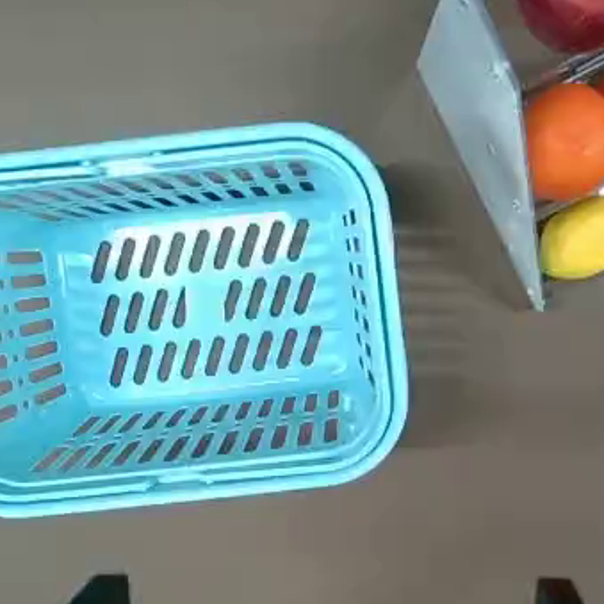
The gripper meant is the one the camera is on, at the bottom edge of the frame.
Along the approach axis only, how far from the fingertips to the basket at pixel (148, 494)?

29.0 cm.

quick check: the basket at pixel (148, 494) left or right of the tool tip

Left.

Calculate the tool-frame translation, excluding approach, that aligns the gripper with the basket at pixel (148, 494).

Left: 14.5 cm, down: 7.3 cm.

